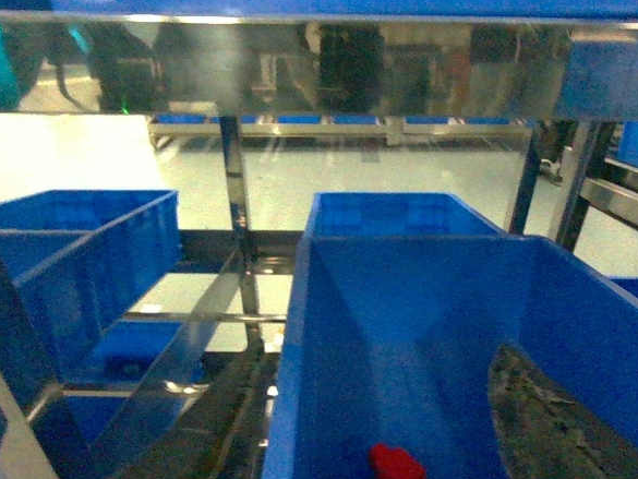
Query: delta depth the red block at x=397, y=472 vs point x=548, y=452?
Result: Approximately 319mm.
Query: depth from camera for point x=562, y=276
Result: It's about 542mm away.
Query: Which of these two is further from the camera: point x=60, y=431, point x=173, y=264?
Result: point x=173, y=264
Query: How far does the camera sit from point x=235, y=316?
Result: 875mm or so.
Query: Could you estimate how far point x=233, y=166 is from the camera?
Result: Estimated at 981mm.
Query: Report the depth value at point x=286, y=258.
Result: I'd estimate 1090mm.
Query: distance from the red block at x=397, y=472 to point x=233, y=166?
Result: Around 748mm.
